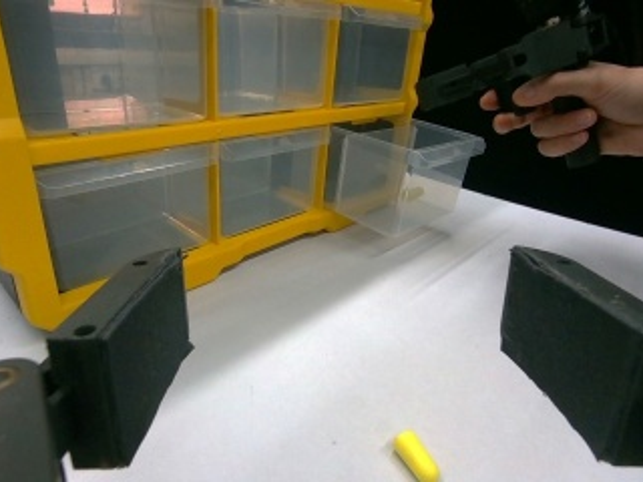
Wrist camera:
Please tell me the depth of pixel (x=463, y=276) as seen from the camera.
38.7 centimeters.

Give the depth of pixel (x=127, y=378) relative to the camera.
7.0 centimeters.

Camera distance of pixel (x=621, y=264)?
44.0 centimeters.

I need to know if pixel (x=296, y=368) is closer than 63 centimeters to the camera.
Yes.

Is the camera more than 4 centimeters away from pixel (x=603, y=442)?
Yes.

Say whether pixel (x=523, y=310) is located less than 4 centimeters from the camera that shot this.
No.

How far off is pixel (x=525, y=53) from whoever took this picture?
31.0 centimeters.

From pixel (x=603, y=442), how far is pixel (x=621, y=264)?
44.4 centimeters.

